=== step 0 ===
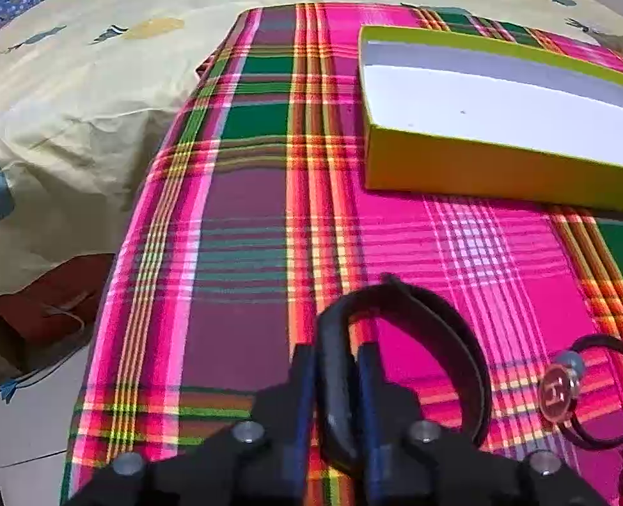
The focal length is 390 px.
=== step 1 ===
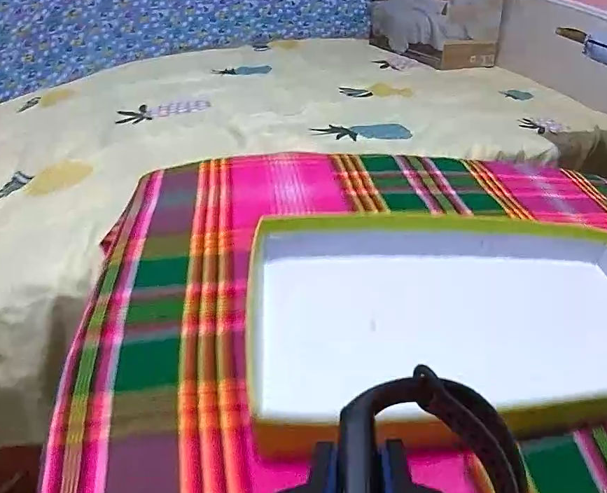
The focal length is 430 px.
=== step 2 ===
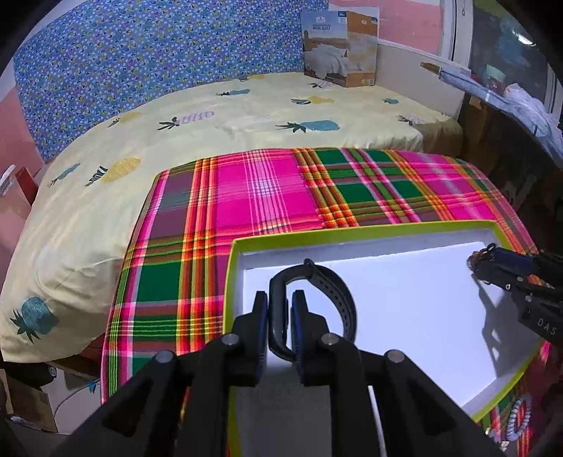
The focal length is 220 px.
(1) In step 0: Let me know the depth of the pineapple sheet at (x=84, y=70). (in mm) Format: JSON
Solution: {"value_mm": 445}
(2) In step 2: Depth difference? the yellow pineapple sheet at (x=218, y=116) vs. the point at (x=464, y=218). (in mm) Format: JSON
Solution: {"value_mm": 399}
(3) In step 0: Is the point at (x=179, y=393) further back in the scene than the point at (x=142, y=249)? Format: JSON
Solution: {"value": false}
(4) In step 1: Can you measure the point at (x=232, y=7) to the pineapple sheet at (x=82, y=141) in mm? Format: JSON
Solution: {"value_mm": 819}
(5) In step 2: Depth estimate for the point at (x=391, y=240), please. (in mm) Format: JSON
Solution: {"value_mm": 153}
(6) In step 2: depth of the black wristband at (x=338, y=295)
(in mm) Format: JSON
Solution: {"value_mm": 131}
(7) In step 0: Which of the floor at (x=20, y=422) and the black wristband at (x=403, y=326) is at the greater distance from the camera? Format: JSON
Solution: {"value": "floor"}
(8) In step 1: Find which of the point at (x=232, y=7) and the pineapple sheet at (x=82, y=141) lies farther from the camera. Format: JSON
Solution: {"value": "point at (x=232, y=7)"}
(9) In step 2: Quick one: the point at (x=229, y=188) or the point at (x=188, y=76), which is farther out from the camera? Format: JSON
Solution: {"value": "point at (x=188, y=76)"}
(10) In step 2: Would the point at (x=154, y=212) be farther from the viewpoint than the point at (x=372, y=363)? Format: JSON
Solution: {"value": true}
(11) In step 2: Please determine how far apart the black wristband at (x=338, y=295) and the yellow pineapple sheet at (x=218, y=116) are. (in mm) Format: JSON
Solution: {"value_mm": 679}
